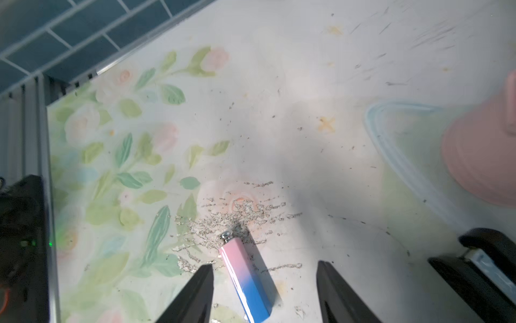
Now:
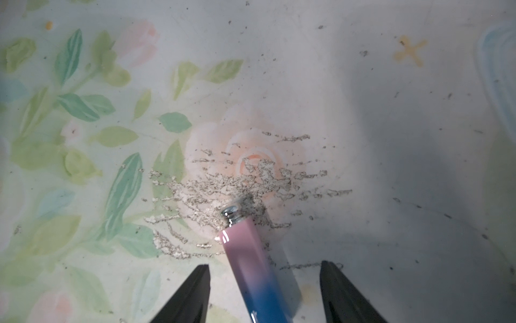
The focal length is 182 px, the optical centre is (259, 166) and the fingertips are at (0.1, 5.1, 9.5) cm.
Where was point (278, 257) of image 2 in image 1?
[259, 264]
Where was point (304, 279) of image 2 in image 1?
[277, 277]
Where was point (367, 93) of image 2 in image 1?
[304, 151]
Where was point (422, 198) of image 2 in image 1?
[345, 213]
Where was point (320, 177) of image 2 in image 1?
[282, 207]
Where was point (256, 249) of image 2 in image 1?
[243, 257]
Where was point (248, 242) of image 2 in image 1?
[237, 253]
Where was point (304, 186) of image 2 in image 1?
[272, 214]
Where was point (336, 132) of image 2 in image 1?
[289, 177]
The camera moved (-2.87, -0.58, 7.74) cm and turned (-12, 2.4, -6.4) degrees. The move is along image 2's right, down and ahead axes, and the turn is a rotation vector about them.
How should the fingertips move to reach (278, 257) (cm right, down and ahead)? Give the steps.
In image 1: (259, 264)
Lens distortion: small
Without the rotation = (259, 264) rotated by (12, -2.4, 6.4) degrees = (244, 218)
Parallax in y = 218 − 257 = -39 px
Pixels from centre = 218 − 166 = 52 px
Depth = (focal length × move down − pixels from centre × move ahead) / parallax = (182 × (-0.58) − 52 × 7.74) / (-39) = (-105.56 − 402.48) / (-39) = -508.04 / (-39) = 13.0 cm
Right of the camera ≈ 1.3 cm
Down from the camera ≈ 6.1 cm
Offset = (right, down, depth) − fingertips = (1.3, 6.1, 13.0) − (0.1, 5.1, 9.5) = (1.2, 1.0, 3.5) cm
Would closing now pinch that exact spot? no
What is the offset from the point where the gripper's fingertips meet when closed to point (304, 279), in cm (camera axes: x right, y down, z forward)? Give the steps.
In image 1: (277, 277)
Lens distortion: small
Without the rotation = (277, 277) rotated by (12, -2.4, 6.4) degrees = (259, 231)
Parallax in y = 231 − 279 = -48 px
Pixels from centre = 231 − 166 = 65 px
Depth = (focal length × move down − pixels from centre × move ahead) / parallax = (182 × (-0.58) − 65 × 7.74) / (-48) = (-105.56 − 503.1) / (-48) = -608.66 / (-48) = 12.7 cm
Right of the camera ≈ 3.1 cm
Down from the camera ≈ 7.4 cm
Offset = (right, down, depth) − fingertips = (3.1, 7.4, 12.7) − (0.1, 5.1, 9.5) = (3.0, 2.3, 3.2) cm
Would closing now pinch that exact spot? no
